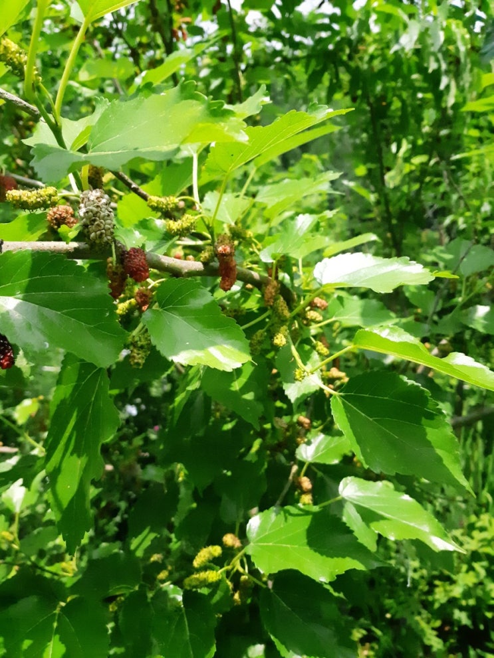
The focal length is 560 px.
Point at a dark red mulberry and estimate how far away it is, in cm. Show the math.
Location: (226, 261)
Endpoints: (223, 234), (229, 289)
Span in the image = sqrt((229 - 223)^2 + (289 - 234)^2) = 55 px
Actual span: about 2.5 cm
Depth = focal length * actual span / span in the image = 560 * 2.5 / 55 = 25.5 cm
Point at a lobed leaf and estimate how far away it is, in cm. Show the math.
Location: (77, 443)
Endpoints: (68, 550), (85, 362)
Span in the image = sqrt((85 - 68)^2 + (550 - 362)^2) = 189 px
Actual span: about 8.0 cm
Depth = focal length * actual span / span in the image = 560 * 8.0 / 189 = 23.7 cm
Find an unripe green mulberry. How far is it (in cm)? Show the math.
Location: (97, 216)
Endpoints: (90, 190), (103, 245)
Span in the image = sqrt((103 - 90)^2 + (245 - 190)^2) = 57 px
Actual span: about 2.2 cm
Depth = focal length * actual span / span in the image = 560 * 2.2 / 57 = 21.6 cm
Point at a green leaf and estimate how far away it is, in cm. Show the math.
Location: (146, 130)
Endpoints: (32, 162), (230, 110)
Span in the image = sqrt((230 - 32)^2 + (162 - 110)^2) = 205 px
Actual span: about 6.6 cm
Depth = focal length * actual span / span in the image = 560 * 6.6 / 205 = 18.0 cm
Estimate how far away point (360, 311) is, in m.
0.331
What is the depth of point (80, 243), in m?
0.227
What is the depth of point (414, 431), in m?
0.240
